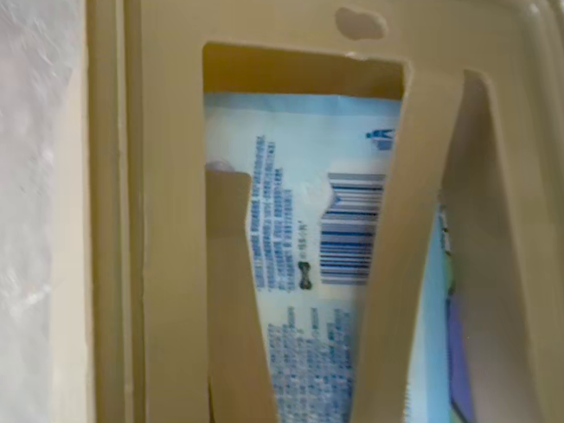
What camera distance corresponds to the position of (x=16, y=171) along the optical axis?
0.278m

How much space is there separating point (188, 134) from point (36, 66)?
21.3cm

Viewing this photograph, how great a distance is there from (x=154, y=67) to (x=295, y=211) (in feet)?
0.159

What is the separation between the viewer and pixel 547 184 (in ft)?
0.512

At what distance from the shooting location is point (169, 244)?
106 mm

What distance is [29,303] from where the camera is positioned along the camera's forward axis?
10.36 inches

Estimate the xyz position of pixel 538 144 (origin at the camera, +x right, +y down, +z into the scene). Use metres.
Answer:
(0.055, -0.015, 0.158)

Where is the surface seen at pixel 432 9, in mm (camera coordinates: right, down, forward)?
(32, -44, 152)

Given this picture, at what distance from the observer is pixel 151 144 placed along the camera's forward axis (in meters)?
0.109

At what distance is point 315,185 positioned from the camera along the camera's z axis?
0.147 meters

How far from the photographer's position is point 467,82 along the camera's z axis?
15.8cm

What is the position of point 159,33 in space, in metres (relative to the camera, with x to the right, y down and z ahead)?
(-0.025, -0.034, 0.116)

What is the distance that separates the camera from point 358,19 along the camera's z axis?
0.142m

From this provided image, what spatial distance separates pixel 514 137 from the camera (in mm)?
156
